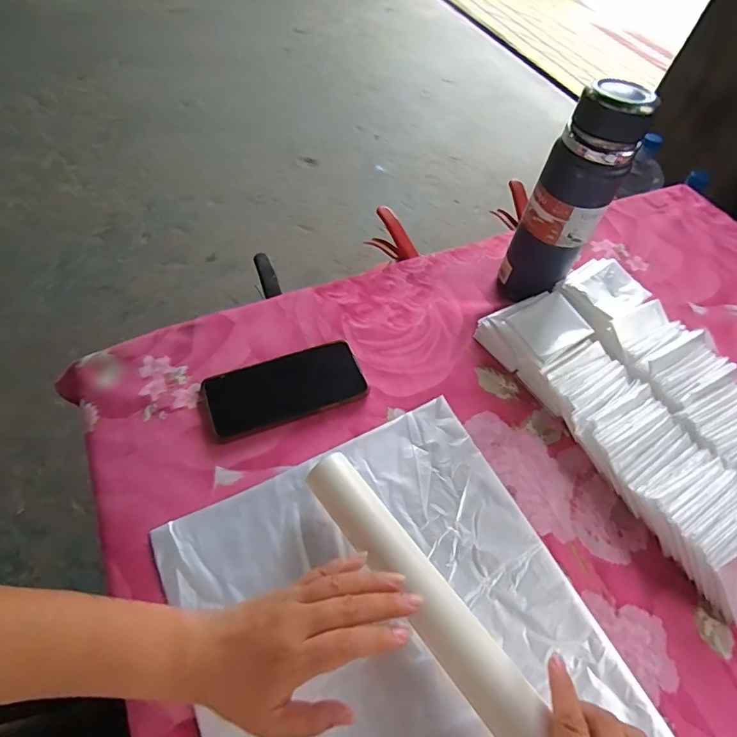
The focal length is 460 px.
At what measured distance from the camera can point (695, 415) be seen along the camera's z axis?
445 mm

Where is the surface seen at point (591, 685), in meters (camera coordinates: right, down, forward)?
(0.172, 0.245, 0.353)

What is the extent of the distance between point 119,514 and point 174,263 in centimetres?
107.0

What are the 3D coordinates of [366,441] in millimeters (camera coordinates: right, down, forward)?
(-2, 73, 453)

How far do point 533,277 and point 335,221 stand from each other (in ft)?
3.375

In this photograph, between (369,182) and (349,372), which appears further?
(369,182)

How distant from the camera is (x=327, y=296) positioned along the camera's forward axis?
21.99 inches

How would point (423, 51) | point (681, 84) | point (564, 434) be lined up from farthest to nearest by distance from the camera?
point (423, 51), point (681, 84), point (564, 434)

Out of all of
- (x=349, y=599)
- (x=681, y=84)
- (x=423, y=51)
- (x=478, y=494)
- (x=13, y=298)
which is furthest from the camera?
(x=423, y=51)

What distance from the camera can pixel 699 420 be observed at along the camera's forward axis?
17.41 inches

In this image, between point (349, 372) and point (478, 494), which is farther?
point (349, 372)

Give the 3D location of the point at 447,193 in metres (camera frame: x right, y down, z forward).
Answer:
(0.288, -0.639, 1.668)

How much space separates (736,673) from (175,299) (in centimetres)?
134.7

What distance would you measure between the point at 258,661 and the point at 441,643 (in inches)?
4.89

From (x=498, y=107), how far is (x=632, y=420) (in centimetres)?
187.5

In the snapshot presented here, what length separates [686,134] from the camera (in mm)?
1381

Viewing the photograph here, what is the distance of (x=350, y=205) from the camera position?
1503 millimetres

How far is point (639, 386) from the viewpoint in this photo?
0.465m

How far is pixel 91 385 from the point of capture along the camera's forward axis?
47.7cm

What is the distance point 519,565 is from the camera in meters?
0.398

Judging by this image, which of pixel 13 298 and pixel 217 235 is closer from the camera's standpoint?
pixel 13 298

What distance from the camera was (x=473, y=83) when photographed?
79.22 inches

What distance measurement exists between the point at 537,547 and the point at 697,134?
5.008 ft
